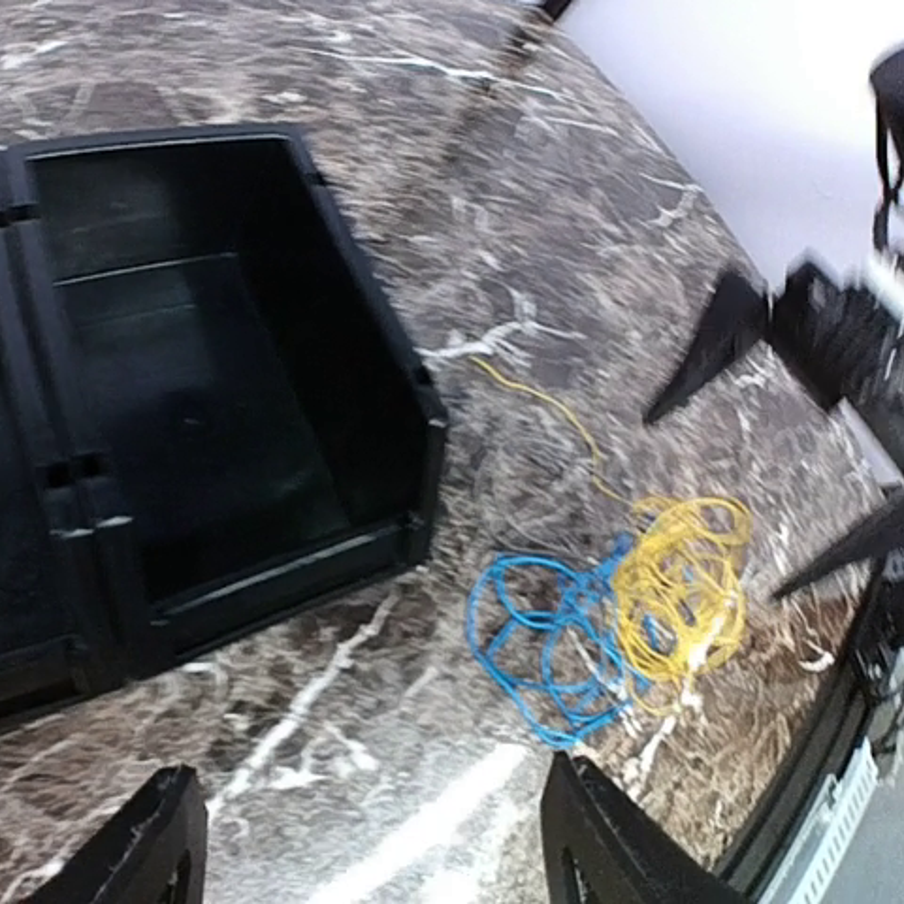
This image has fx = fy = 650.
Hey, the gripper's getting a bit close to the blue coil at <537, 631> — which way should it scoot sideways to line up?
right

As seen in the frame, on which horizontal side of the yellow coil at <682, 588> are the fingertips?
left

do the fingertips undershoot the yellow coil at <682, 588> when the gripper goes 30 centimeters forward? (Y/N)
N

